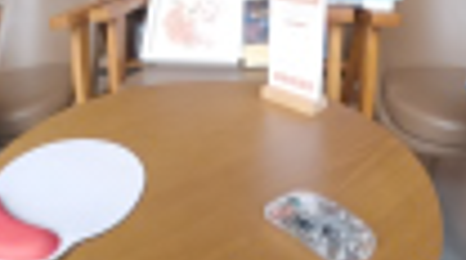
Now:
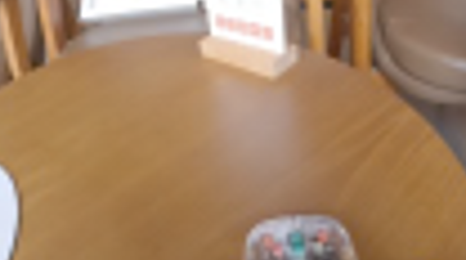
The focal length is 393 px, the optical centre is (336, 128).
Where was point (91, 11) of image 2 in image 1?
[149, 54]
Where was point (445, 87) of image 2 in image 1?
[429, 141]
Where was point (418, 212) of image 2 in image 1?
[395, 186]
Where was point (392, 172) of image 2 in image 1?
[382, 167]
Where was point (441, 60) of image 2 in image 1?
[426, 120]
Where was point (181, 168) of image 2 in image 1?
[258, 156]
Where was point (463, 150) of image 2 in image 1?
[448, 204]
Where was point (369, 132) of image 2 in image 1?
[370, 148]
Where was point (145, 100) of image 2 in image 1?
[226, 119]
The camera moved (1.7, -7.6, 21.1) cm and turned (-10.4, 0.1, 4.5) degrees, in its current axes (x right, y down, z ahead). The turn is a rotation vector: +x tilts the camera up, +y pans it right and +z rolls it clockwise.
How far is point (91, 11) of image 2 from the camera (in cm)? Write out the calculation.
Same point in image 1: (149, 54)
Lens distortion: too large to triangulate
Estimated depth ≈ 77.0 cm
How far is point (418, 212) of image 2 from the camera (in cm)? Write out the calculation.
Same point in image 1: (395, 186)
Lens distortion: small
Without the rotation = (395, 186) rotated by (10.4, -0.1, -4.5) degrees = (395, 110)
Disparity in y = 110 − 212 = -102 px
Pixels from centre = 110 − 128 = -18 px
Depth = (focal length × move down − pixels from centre × move ahead) ÷ disparity = (393 × (-7.6) − (-18) × 21.1) ÷ (-102) = (-2986.8 − (-379.8)) ÷ (-102) = -2607 ÷ (-102) = 25.6 cm
